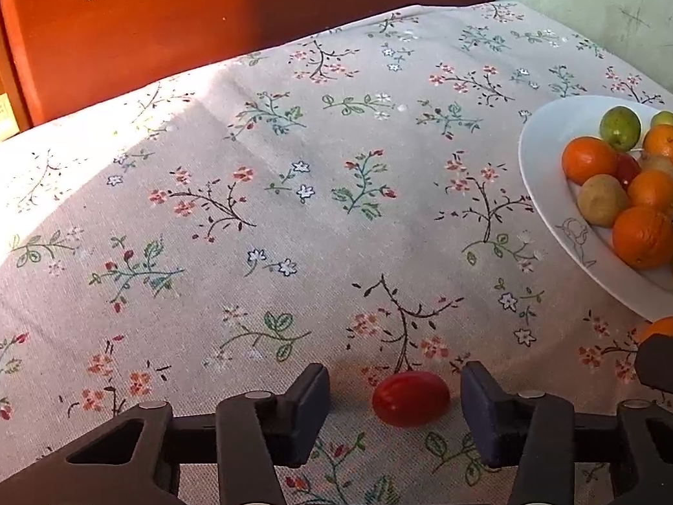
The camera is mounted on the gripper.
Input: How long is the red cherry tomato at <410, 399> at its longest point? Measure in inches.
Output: approximately 1.1in
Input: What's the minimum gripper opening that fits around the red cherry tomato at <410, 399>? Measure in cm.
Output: approximately 1.9cm
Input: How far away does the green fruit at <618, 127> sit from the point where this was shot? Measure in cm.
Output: approximately 27.2cm
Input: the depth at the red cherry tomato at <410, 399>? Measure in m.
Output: approximately 0.155m
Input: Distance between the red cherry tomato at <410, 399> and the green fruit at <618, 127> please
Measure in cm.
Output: approximately 21.8cm
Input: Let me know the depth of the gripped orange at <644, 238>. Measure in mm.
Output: approximately 206mm
